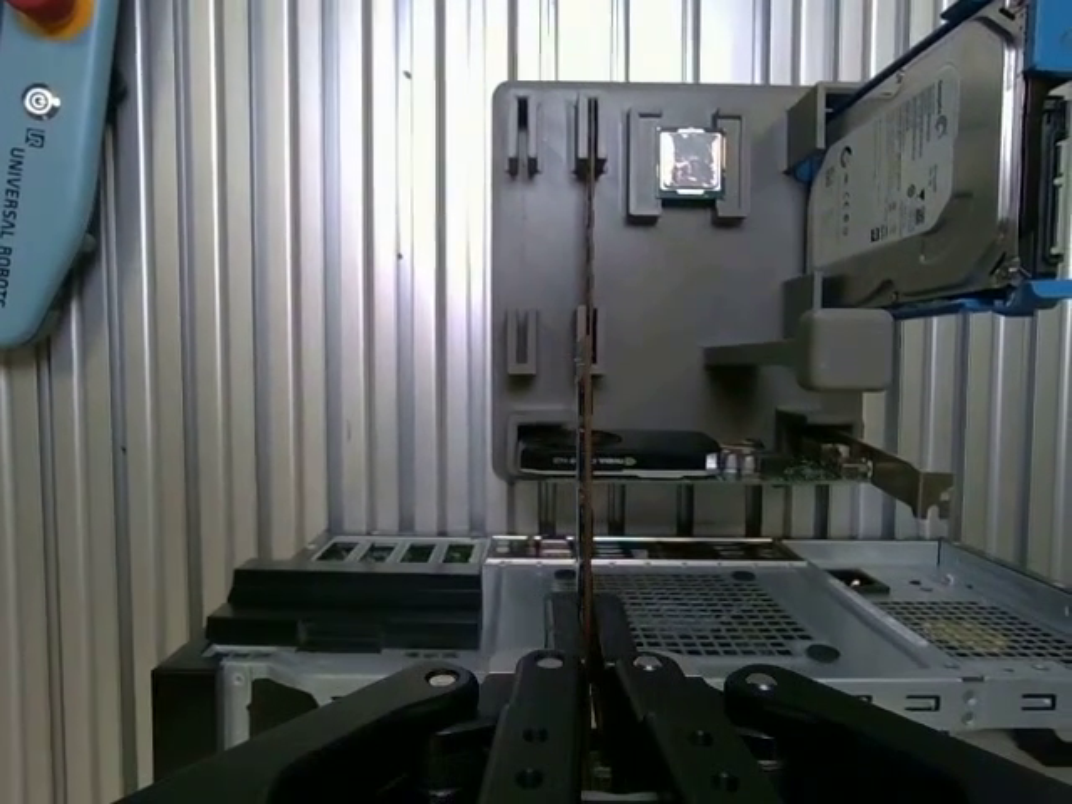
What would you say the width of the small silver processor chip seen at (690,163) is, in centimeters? Best guess: 3.4 cm.
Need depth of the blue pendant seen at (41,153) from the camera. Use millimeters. 322 mm.
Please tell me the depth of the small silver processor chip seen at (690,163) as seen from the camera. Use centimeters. Roughly 34.5 cm from the viewpoint.
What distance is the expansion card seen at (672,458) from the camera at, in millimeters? Estimated at 294 mm.
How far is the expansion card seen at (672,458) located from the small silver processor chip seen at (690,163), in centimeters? They're about 16.0 cm apart.
